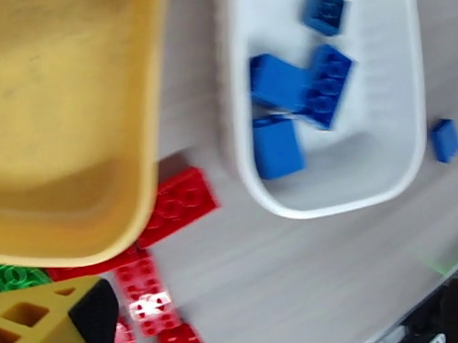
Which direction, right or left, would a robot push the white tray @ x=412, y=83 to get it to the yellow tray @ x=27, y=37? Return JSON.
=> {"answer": "left"}
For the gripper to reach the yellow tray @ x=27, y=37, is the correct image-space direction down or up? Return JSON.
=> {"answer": "up"}
